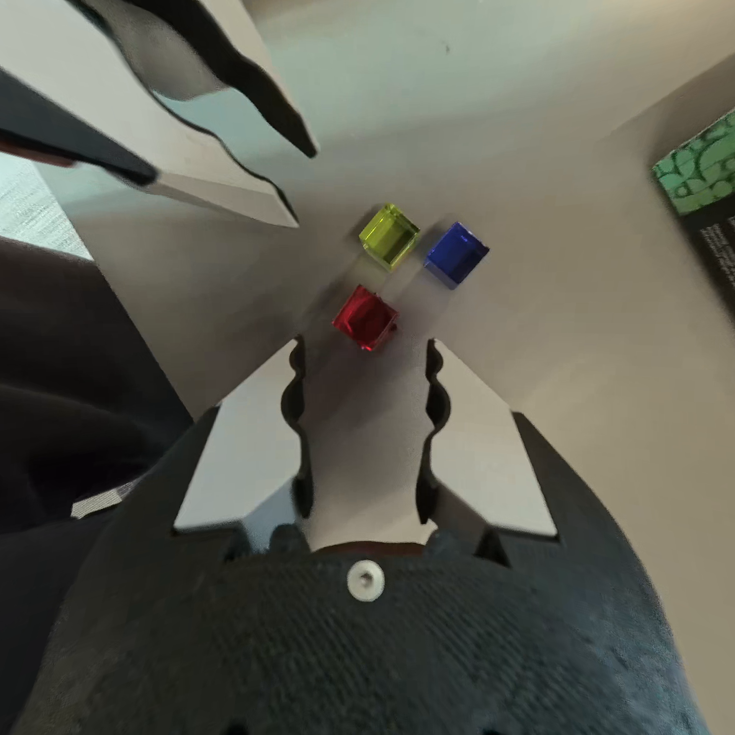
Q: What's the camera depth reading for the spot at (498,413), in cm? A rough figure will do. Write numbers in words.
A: Nine centimetres.
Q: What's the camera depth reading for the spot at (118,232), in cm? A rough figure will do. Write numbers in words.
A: Twenty-one centimetres.
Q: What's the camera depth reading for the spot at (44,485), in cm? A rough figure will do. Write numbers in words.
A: Sixteen centimetres.
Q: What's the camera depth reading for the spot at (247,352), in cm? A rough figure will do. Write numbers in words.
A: Twenty-one centimetres.
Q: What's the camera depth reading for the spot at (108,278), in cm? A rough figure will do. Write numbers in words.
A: Twenty-two centimetres.
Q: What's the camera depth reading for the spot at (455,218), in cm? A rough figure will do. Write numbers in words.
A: Nineteen centimetres.
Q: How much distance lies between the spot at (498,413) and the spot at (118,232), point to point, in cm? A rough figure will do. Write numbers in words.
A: Twenty-seven centimetres.
